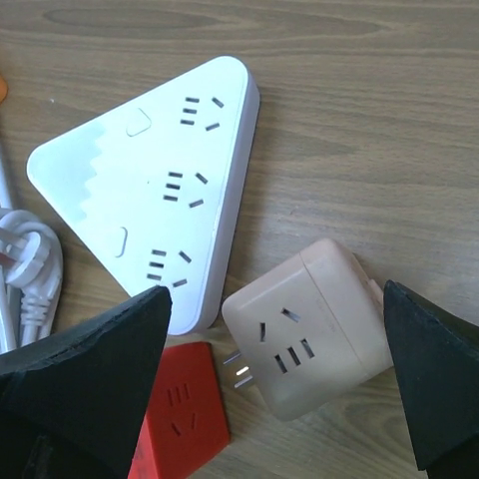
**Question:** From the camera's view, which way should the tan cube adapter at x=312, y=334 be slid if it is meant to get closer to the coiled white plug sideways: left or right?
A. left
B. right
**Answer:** A

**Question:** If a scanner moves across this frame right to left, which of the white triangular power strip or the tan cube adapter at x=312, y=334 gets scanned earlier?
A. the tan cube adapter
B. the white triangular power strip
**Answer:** A

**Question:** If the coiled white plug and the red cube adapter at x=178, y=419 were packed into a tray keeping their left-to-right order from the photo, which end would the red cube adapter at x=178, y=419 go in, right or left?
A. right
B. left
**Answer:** A

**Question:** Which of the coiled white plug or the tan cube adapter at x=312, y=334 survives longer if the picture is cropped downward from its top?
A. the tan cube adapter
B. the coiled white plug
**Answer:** A

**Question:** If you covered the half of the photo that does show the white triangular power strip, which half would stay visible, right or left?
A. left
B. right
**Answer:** B

